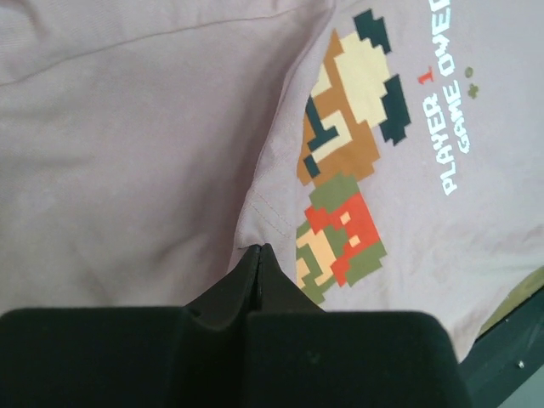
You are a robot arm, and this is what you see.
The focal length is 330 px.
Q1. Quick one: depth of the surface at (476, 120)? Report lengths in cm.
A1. The depth is 24.9cm.

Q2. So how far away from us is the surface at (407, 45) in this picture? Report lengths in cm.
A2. It's about 20.4cm away.

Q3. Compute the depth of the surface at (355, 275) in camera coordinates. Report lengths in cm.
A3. Approximately 23.5cm.

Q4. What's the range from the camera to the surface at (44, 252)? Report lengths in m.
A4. About 0.147m.

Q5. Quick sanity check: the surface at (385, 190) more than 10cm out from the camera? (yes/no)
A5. yes

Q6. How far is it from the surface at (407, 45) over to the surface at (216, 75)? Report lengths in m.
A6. ~0.126m

